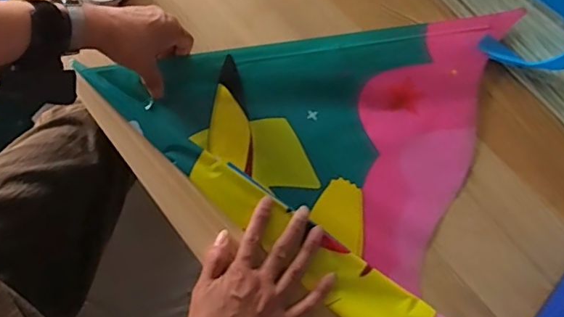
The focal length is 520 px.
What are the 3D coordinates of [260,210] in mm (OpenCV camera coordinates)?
(-26, 55, 583)

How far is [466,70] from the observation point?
2.159 ft

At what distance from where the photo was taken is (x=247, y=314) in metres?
0.54

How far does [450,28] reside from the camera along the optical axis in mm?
664

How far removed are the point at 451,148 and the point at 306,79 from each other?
182 millimetres

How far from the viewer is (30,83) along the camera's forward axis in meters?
0.87

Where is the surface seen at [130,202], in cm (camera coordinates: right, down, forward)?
(-31.7, 9.2, 106.8)

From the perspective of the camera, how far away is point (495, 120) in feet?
2.14

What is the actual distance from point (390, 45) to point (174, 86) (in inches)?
10.48

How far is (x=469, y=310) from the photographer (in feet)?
1.95

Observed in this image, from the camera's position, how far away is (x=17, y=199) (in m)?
0.57

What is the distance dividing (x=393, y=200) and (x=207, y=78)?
251 millimetres

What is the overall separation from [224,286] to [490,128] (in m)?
0.36

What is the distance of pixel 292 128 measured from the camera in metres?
0.62

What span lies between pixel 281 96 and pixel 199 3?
16.3 centimetres

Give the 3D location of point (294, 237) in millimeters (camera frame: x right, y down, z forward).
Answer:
(10, 83, 581)

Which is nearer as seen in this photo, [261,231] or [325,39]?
[261,231]

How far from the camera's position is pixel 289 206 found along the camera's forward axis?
59.5 centimetres

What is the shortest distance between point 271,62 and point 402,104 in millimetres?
163

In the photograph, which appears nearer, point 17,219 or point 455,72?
point 17,219
